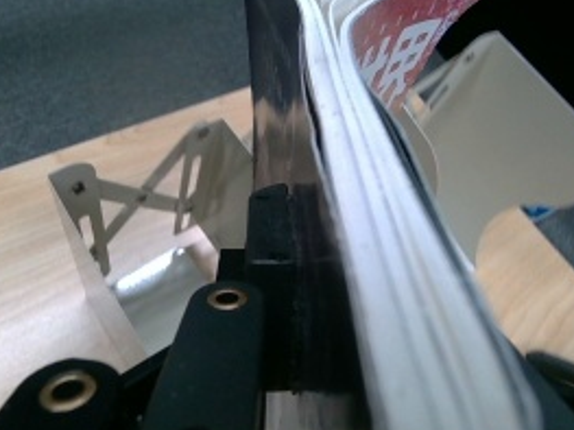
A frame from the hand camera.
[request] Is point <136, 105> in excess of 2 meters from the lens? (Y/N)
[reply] N
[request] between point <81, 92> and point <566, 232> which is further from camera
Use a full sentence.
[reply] In terms of distance to the camera, between point <81, 92> and point <566, 232> the larger belongs to point <566, 232>.
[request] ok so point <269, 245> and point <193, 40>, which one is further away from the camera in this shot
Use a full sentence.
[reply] Comparing point <269, 245> with point <193, 40>, the object at greater depth is point <193, 40>.
